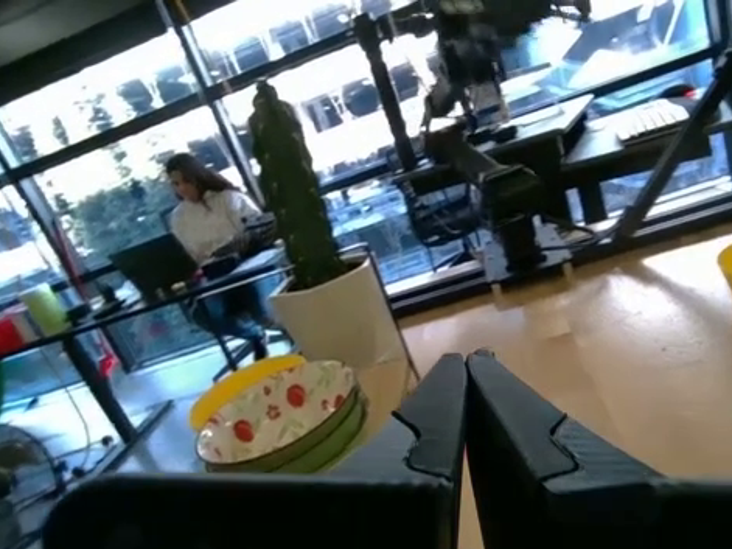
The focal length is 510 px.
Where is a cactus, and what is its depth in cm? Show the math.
Position in the image: (291, 184)
Edges: (263, 192), (315, 175)
Span in pixels = √((315 - 263)² + (192 - 175)²) = 55 px
Physical span ≈ 6.3 cm
Distance = focal length · physical span / span in pixels = 510 · 6.3 / 55 = 58.4 cm
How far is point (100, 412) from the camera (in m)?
2.943
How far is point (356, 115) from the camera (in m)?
3.236
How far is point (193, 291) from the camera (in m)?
2.094
